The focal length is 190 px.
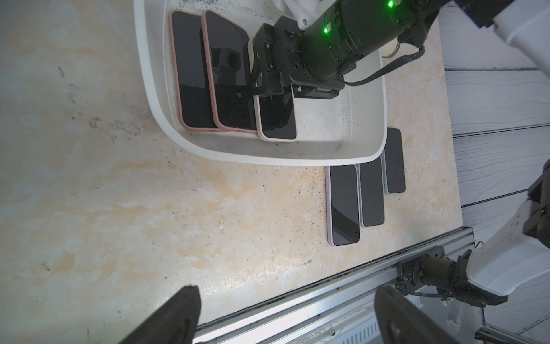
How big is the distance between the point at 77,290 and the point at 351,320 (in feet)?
1.333

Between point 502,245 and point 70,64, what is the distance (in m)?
0.619

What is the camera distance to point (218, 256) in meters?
0.266

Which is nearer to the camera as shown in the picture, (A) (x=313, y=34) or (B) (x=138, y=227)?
(A) (x=313, y=34)

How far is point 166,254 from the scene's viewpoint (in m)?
0.238

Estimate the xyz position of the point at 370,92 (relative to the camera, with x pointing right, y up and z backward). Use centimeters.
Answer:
(16.4, 14.6, -34.7)

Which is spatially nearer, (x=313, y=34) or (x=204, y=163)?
(x=313, y=34)

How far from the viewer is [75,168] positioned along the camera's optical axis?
205mm

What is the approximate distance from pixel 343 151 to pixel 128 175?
336 millimetres

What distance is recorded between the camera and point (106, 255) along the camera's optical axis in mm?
212

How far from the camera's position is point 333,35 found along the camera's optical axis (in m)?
0.183

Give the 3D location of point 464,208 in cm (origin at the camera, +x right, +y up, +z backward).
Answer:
(59.6, -8.9, -61.9)

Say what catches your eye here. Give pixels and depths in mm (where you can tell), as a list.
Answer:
- cream-cased phone [276,119]: 297 mm
- bare tabletop [149,208]: 233 mm
- storage box [238,157]

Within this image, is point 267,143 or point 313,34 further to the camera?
point 267,143

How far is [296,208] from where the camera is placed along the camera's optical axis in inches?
12.93

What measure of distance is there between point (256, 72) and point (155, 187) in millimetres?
184

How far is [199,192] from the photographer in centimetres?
26.0

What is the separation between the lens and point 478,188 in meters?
0.595
